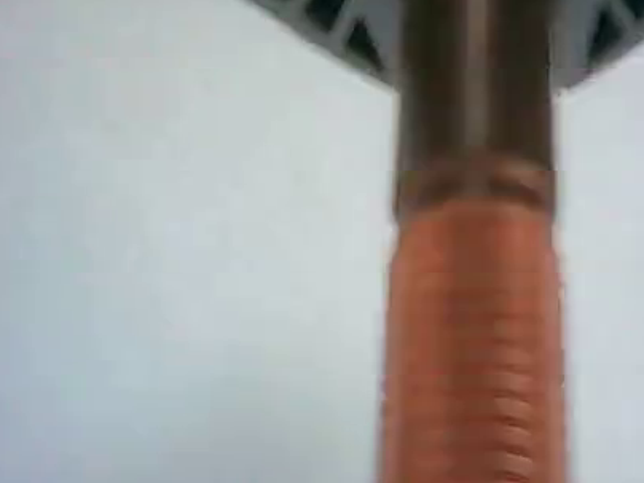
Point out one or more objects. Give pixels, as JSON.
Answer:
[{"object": "bolt", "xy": [474, 367]}]

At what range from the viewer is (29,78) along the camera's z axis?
173 mm

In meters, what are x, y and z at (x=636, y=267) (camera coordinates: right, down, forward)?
(0.072, 0.006, 0.172)

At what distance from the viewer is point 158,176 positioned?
0.18 meters

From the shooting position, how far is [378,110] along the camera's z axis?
0.539 ft

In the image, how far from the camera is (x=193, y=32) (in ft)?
0.53

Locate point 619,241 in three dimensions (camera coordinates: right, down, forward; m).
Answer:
(0.067, 0.000, 0.170)

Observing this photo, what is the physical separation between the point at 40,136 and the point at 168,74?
4.0 centimetres

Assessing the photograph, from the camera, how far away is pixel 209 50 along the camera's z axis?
0.538 feet

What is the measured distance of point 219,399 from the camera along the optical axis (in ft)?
0.70

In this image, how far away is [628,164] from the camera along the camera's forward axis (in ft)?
0.53

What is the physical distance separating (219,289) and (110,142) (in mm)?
48

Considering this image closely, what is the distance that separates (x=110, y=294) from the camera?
0.20 metres

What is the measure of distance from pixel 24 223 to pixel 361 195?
0.09 metres

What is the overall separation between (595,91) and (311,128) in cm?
6.1
